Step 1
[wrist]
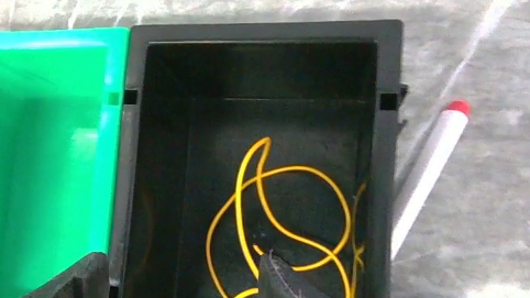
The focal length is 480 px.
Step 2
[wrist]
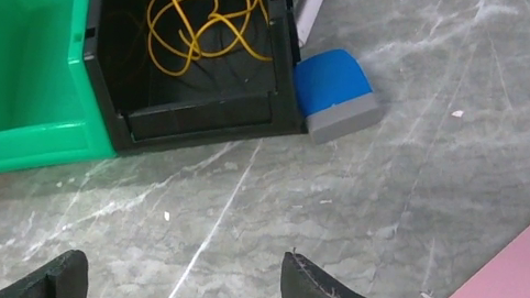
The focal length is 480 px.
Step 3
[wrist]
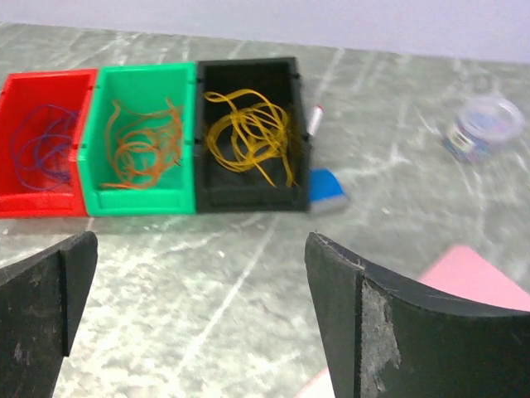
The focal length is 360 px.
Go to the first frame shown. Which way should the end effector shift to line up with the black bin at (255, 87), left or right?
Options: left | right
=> right
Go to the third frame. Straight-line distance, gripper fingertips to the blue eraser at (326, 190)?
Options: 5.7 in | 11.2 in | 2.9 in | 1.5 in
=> 11.2 in
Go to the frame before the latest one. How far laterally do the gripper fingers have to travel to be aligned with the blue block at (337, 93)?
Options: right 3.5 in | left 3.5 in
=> right 3.5 in
